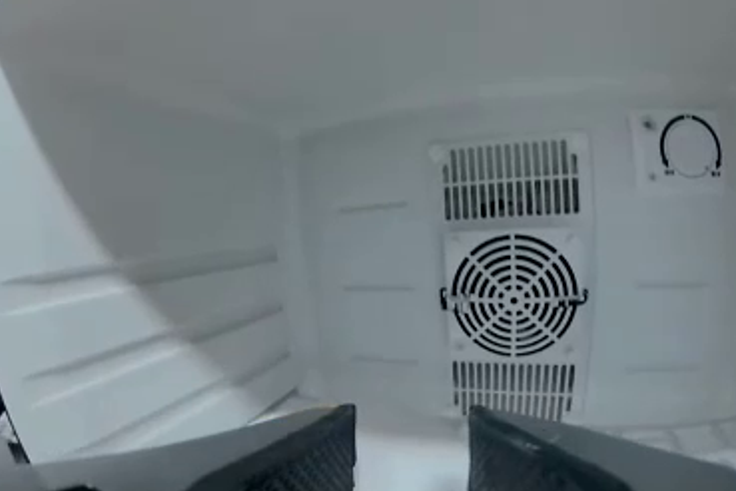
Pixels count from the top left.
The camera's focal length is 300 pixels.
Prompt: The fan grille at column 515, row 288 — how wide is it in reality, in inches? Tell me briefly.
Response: Edge to edge, the fan grille at column 515, row 288 spans 3.2 in.

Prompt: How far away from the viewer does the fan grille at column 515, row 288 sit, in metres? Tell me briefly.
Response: From the lens, the fan grille at column 515, row 288 is about 0.184 m away.

